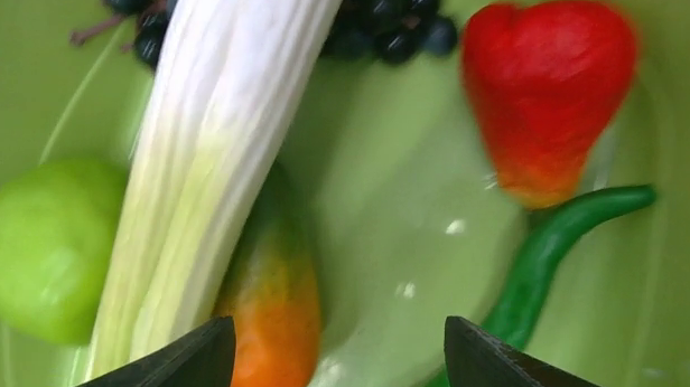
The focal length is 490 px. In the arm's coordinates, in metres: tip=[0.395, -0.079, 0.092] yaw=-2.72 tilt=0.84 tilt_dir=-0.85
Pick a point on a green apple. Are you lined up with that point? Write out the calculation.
Green apple: pixel (47, 223)
Where the gripper would land if lowered vertically: (389, 295)
Error right in the image ≈ -0.117 m
Error up in the image ≈ 0.032 m
Image right, in the arm's axes = (cos(yaw), sin(yaw)) = (cos(-2.72), sin(-2.72)) = (-0.912, -0.409)
Image up, in the arm's axes = (-sin(yaw), cos(yaw)) = (0.409, -0.912)
Move = error right × image right + error up × image up = -0.117 × (-0.912, -0.409) + 0.032 × (0.409, -0.912) = (0.120, 0.019) m
New position = tip + move = (0.395, -0.079) + (0.120, 0.019) = (0.515, -0.060) m
Length of the move = √(0.120² + 0.019²) = 0.121 m
Lined up (within 0.02 m)? 0.121 ≥ 0.02, so no
